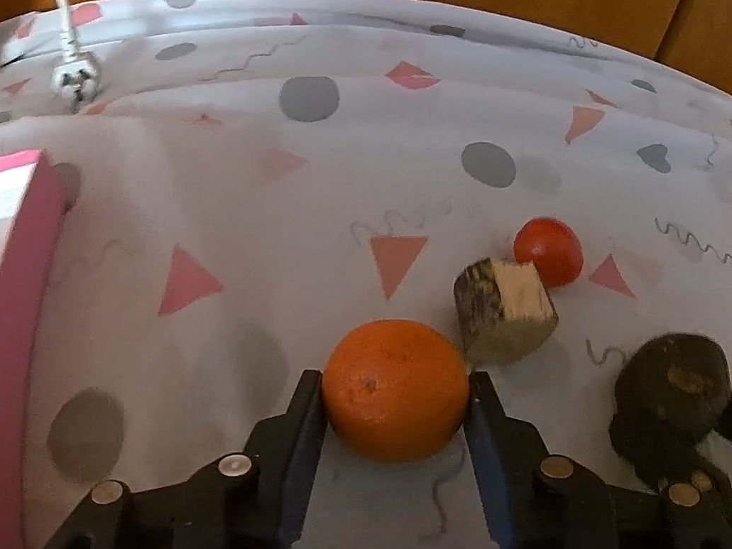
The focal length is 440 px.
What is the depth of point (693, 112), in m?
0.339
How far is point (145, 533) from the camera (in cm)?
6.0
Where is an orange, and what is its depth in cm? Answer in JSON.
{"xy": [395, 382], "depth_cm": 10.0}
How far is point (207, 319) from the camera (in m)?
0.136
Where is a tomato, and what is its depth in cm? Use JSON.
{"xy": [544, 241], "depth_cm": 16.7}
